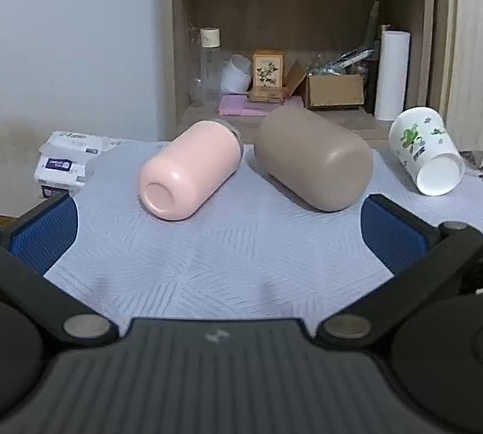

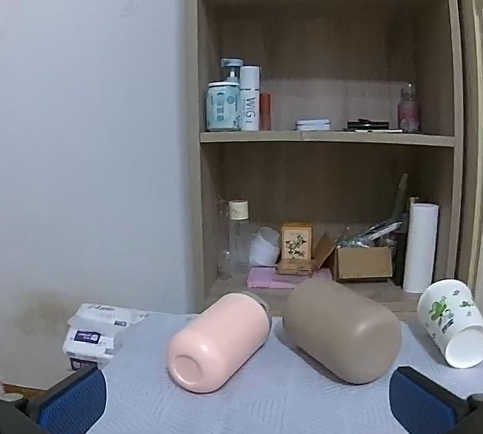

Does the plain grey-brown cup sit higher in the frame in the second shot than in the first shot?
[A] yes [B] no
B
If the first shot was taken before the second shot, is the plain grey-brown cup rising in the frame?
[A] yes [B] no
B
